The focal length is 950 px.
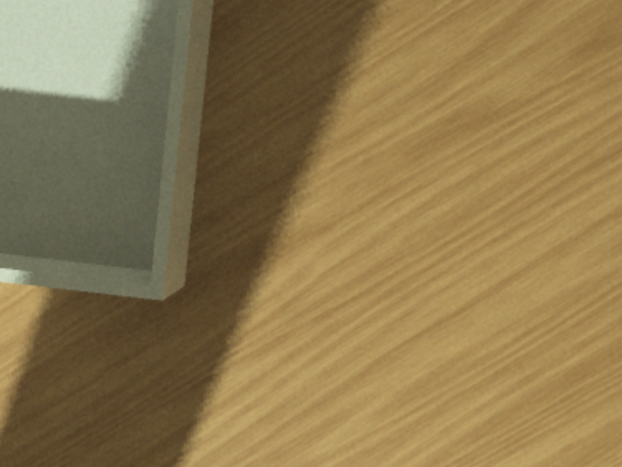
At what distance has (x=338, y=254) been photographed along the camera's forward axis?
0.444 m

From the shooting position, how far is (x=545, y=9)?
438 millimetres

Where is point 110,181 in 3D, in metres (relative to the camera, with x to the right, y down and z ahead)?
(-0.093, -0.024, 0.441)

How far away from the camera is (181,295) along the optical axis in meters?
0.446

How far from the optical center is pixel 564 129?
44.0cm

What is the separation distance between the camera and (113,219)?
44.2cm

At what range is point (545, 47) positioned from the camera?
43.9 centimetres

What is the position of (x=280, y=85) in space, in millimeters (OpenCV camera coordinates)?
(-14, -68, 441)

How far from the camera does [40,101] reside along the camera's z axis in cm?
44.0

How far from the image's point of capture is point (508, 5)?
43.8 cm

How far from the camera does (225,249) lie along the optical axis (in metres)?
0.445

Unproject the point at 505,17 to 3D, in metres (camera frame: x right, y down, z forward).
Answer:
(0.089, -0.098, 0.439)
